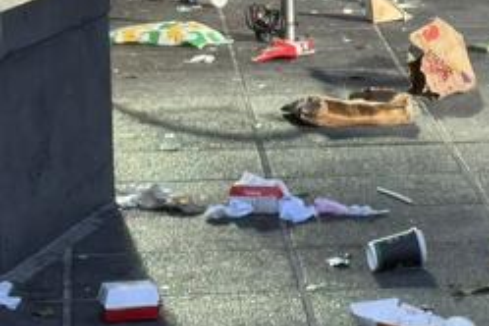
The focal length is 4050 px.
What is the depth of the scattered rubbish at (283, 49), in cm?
1368.0
